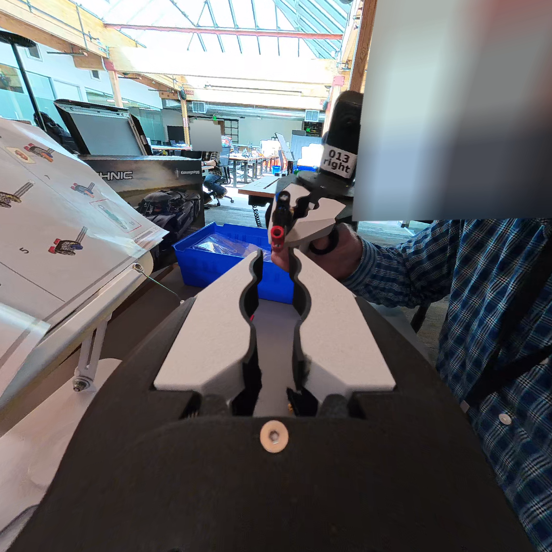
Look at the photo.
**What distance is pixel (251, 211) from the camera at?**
3.993 m

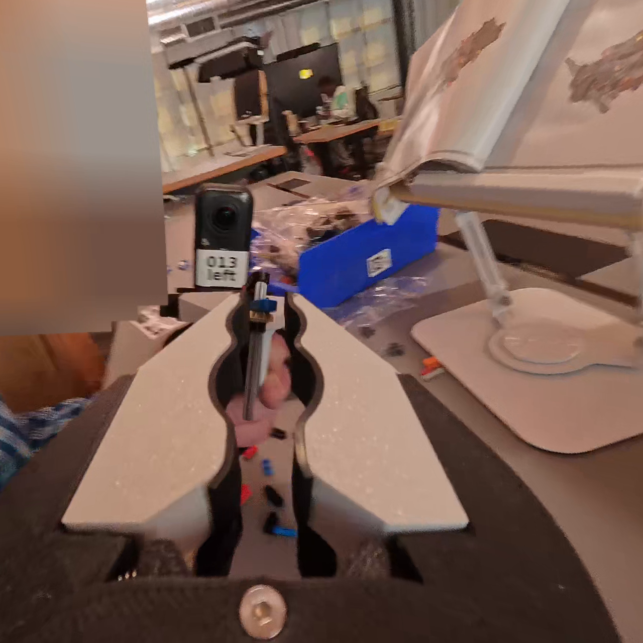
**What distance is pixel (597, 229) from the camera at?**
0.627 m

